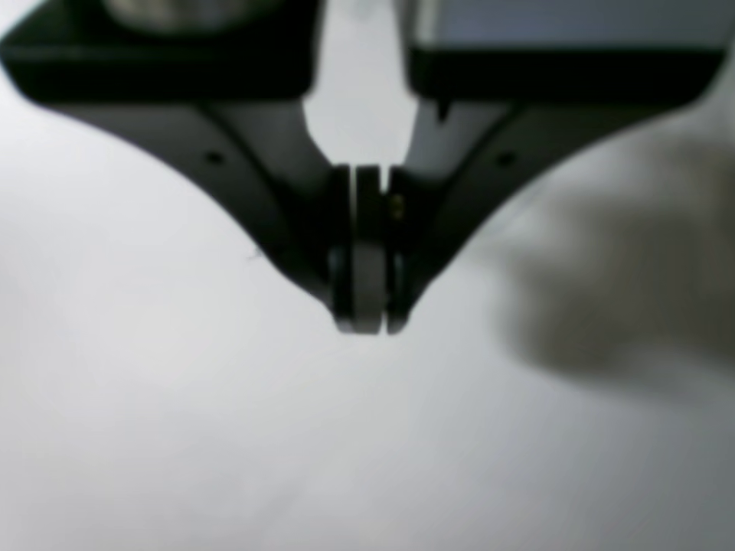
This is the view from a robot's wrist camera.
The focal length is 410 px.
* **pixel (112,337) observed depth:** 199 mm.
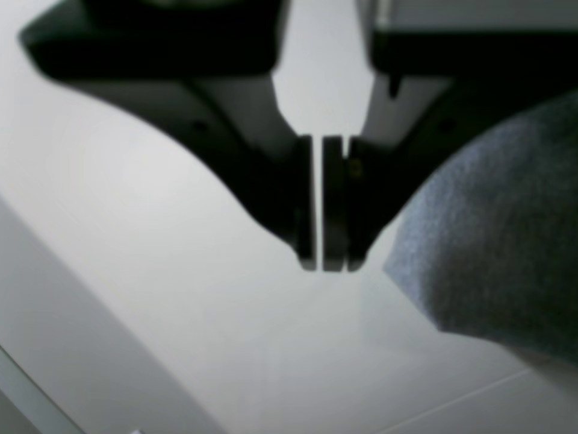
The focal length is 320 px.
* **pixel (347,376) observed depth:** 275 mm.
